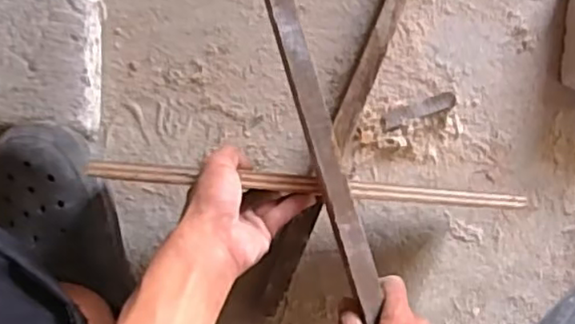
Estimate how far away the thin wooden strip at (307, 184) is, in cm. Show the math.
Edges: (89, 170), (528, 204)
Real size ≈ 38.6 cm
Size in the image = √((528 − 89)² + (204 − 170)²) = 440 px
Focal length ≈ 640 px
Distance from the camera = focal length × real size / size in the image = 640 × 38.6 / 440 = 56.1 cm
